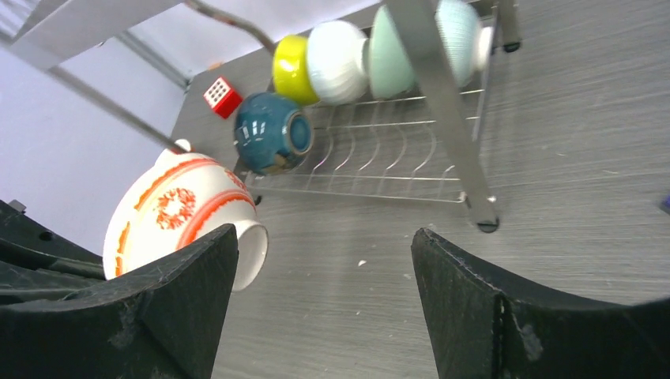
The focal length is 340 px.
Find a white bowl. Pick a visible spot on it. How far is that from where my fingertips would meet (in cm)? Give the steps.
Where the fingertips would meet: at (324, 235), depth ≈ 14.9 cm
White bowl: at (336, 43), depth ≈ 44.5 cm
Ahead = object depth − fingertip depth = 44.5 − 14.9 = 29.6 cm
Right of the fingertips ≈ 1.0 cm
Down from the fingertips ≈ -21.6 cm
Total distance = √(ahead² + right² + down²) = √(29.6² + 1.0² + (-21.6)²) = 36.7 cm
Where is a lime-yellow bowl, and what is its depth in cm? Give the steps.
Position in the image: (291, 83)
Edge pixels: (272, 75), (306, 68)
Size in the image = √((306 − 272)² + (75 − 68)²) = 35 px
Real size ≈ 5.2 cm
Depth = focal length × real size ÷ size in the image = 340 × 5.2 ÷ 35 = 50.5 cm
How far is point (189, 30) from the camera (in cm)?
82.6
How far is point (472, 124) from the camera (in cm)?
44.4
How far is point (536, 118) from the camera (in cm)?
40.8
